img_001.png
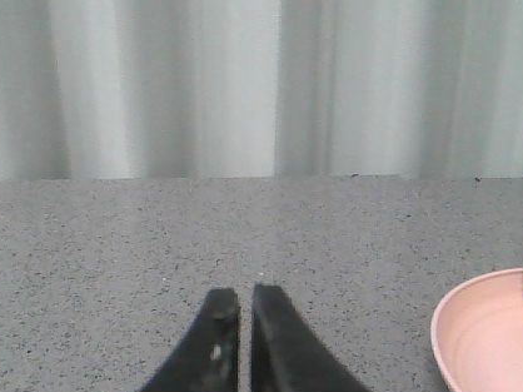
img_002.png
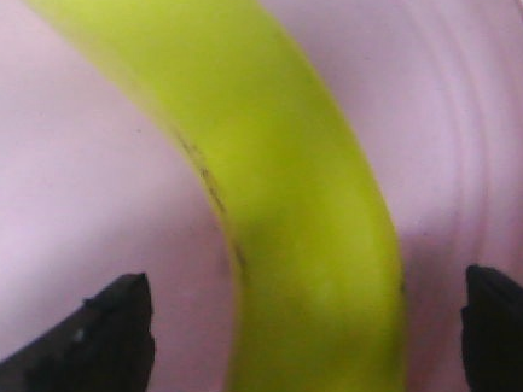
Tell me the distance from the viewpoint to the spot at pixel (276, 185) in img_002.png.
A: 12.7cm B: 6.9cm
A
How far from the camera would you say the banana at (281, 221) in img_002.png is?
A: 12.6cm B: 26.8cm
A
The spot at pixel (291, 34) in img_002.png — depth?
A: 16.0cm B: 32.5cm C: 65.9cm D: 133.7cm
A
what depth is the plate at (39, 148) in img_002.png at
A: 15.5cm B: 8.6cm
A
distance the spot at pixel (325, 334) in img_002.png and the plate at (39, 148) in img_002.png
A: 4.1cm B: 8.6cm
B
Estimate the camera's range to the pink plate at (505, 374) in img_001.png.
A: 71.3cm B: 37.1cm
B
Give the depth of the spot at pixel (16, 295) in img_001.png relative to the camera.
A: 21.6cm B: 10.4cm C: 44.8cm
C
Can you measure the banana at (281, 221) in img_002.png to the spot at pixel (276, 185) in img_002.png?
0.8cm
